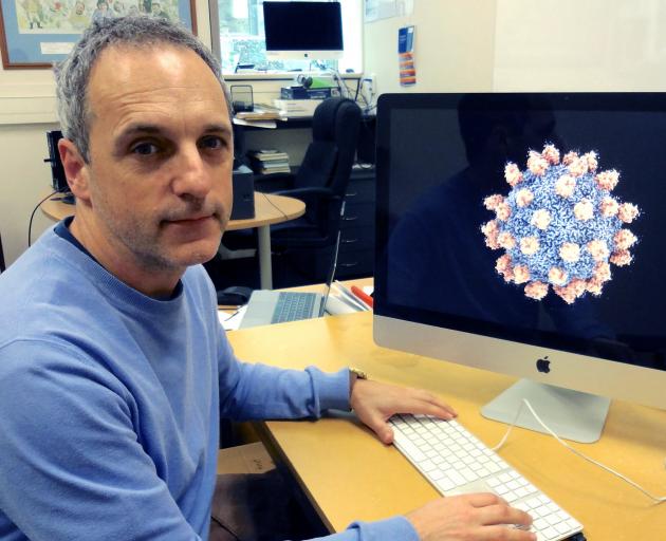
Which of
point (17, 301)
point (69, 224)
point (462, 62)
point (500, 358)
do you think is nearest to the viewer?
point (17, 301)

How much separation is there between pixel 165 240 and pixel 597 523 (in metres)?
0.67

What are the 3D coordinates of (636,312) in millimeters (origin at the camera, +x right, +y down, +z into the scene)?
(444, 61, 894)

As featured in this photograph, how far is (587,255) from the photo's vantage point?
0.92m

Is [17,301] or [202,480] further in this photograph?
[202,480]

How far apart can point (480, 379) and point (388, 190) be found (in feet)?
1.32

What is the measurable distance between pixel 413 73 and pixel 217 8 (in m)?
1.33

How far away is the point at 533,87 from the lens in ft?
7.68

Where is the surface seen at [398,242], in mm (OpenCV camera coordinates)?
(116, -50, 1094)

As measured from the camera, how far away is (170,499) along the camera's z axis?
721 millimetres

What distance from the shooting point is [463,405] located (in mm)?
1078

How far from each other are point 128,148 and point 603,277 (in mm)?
694

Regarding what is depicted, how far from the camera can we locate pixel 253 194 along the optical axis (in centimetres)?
270

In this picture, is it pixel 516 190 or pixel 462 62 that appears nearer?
pixel 516 190

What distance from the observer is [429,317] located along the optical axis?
1087 mm

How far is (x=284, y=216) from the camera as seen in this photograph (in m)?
2.80

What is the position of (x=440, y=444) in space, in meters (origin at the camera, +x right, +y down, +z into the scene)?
(0.17, 0.27, 0.95)

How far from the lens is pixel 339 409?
1076mm

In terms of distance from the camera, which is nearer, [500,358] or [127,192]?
[127,192]

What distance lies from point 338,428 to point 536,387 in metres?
0.37

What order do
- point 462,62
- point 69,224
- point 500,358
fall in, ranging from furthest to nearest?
point 462,62 → point 500,358 → point 69,224

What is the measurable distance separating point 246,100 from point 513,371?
3433mm

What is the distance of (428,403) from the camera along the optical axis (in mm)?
1036
